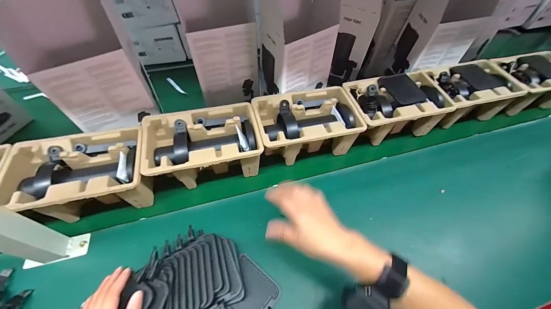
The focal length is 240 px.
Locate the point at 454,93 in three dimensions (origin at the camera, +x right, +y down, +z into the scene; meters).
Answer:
(0.458, -0.156, 0.606)

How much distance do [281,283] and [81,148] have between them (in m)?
0.458

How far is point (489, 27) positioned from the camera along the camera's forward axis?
2.497 ft

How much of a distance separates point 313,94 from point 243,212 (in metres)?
0.319

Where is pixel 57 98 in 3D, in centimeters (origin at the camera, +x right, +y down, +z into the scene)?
(-39.1, -10.1, 42.5)

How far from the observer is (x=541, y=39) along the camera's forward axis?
1.103 metres

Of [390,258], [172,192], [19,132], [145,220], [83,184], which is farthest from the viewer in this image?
[19,132]

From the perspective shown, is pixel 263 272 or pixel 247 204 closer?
pixel 263 272

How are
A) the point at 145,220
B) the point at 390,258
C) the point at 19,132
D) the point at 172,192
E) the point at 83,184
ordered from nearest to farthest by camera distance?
1. the point at 390,258
2. the point at 83,184
3. the point at 145,220
4. the point at 172,192
5. the point at 19,132

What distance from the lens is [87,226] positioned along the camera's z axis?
0.480 m

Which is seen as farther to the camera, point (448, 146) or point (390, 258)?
point (448, 146)

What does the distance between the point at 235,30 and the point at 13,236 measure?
507mm

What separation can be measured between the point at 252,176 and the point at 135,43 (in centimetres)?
53.8

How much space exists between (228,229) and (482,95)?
0.681 meters

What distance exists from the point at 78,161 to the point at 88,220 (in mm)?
125

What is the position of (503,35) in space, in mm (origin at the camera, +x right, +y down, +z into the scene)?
(1045, -548, 1082)

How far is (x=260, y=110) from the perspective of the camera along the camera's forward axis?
1.838 ft

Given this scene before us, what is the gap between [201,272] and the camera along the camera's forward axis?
1.291 ft

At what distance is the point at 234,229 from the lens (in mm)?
460

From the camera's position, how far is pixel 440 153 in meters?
0.599

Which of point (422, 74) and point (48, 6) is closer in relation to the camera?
point (48, 6)

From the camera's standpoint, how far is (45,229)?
40.2cm

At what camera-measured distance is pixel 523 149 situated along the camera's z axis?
621 millimetres
